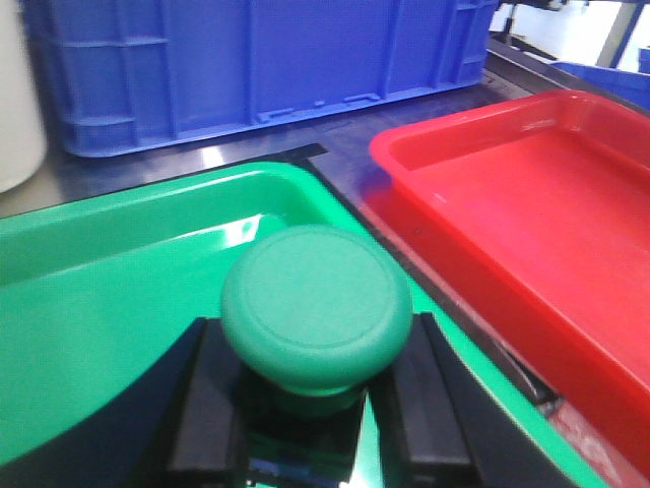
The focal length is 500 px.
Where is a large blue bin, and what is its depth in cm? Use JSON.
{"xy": [147, 73], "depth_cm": 35.9}
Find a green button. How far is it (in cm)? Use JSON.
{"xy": [317, 299], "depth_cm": 9.0}
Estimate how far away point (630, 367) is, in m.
0.23
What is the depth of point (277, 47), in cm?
39.9
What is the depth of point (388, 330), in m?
0.09
